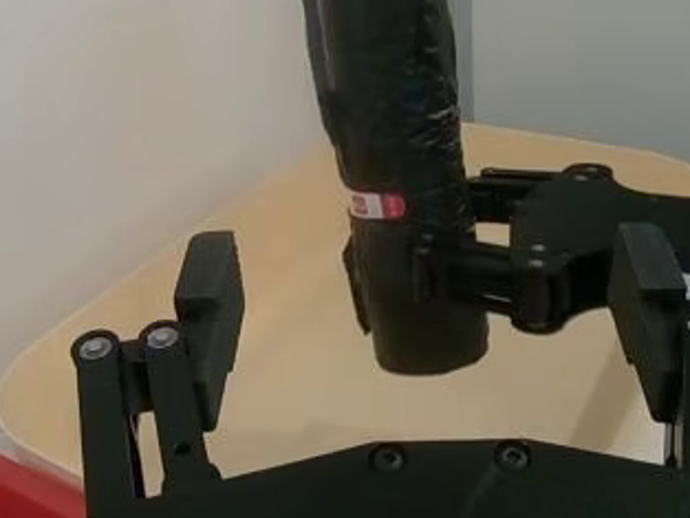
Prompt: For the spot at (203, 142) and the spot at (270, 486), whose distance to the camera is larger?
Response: The spot at (203, 142).

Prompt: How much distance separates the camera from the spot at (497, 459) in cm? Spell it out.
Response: Thirteen centimetres.

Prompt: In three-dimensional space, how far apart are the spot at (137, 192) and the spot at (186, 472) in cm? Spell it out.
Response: Thirty-seven centimetres.

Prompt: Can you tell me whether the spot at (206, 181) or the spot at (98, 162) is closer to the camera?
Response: The spot at (98, 162).

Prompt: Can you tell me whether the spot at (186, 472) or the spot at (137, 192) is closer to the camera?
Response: The spot at (186, 472).

